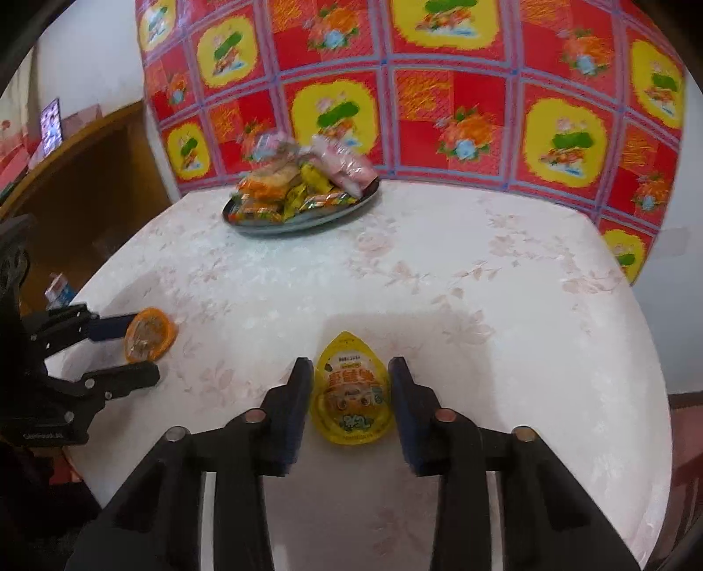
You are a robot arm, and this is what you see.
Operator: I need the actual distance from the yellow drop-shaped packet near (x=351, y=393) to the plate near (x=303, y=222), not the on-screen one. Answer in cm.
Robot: 16 cm
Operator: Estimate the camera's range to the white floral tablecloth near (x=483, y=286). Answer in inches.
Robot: Around 7 in.
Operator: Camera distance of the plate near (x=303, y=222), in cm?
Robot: 22 cm, roughly.
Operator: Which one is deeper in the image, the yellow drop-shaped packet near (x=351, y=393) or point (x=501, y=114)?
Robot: Point (x=501, y=114), by depth.
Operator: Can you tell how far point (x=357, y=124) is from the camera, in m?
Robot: Approximately 0.29 m.
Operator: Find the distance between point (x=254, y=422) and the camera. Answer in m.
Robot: It's roughly 0.07 m from the lens.
